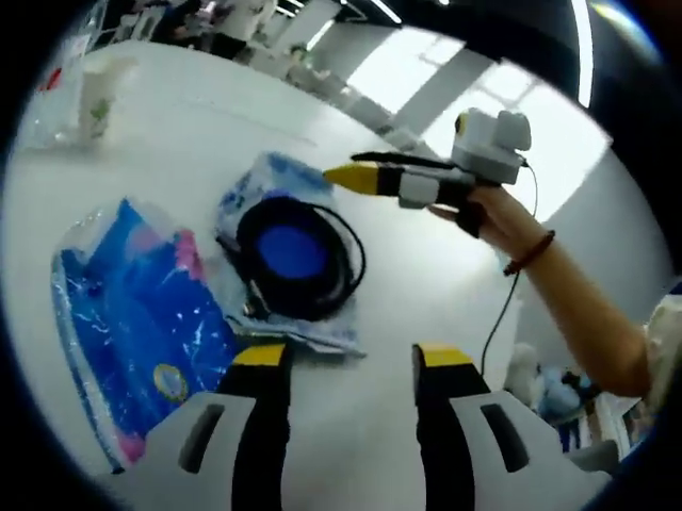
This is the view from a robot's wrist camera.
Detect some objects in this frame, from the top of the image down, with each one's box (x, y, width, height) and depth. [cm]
blue patterned cloth: [216, 153, 148, 203], 21.5 cm
coiled black cable: [236, 197, 131, 123], 15.9 cm

